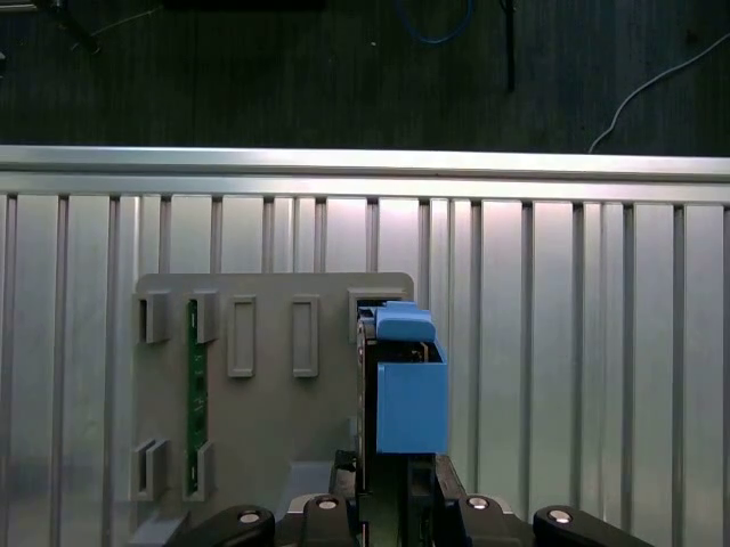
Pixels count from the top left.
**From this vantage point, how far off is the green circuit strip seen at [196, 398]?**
12.5 inches.

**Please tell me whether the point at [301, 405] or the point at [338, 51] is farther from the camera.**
The point at [338, 51].

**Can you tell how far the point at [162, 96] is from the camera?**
45.6 inches.

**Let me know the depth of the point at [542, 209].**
13.6 inches.

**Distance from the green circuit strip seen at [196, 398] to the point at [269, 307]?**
3.2 inches.

